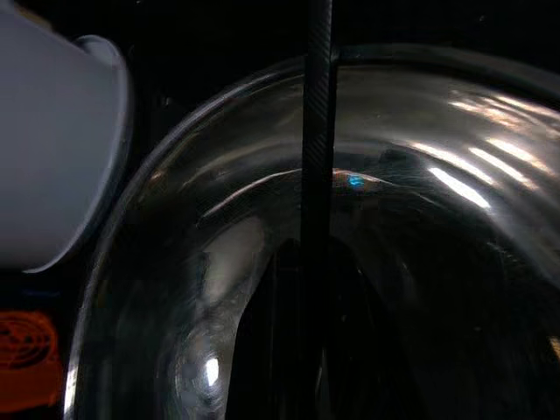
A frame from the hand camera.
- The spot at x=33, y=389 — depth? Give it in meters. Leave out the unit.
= 0.240
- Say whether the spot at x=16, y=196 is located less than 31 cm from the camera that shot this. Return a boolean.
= True
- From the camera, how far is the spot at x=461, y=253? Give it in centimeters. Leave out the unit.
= 11.0
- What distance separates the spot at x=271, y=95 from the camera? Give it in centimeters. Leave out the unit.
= 12.1
